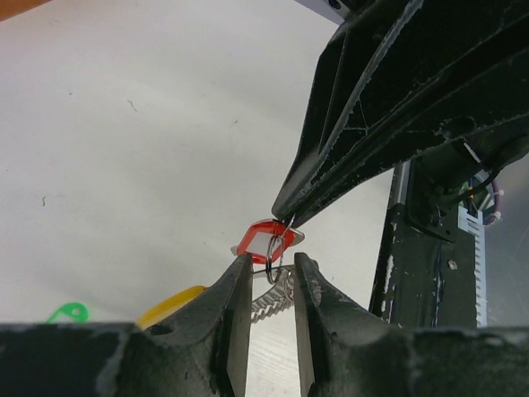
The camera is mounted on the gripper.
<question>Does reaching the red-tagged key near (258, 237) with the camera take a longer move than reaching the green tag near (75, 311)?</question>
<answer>no</answer>
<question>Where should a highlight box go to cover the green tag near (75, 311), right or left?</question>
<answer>left</answer>
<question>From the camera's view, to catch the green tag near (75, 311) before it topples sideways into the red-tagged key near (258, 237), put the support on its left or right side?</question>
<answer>right</answer>
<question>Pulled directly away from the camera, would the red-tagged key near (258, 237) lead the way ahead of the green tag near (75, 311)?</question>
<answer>no</answer>
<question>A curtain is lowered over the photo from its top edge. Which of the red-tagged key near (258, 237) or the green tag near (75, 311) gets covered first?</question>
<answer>the red-tagged key</answer>
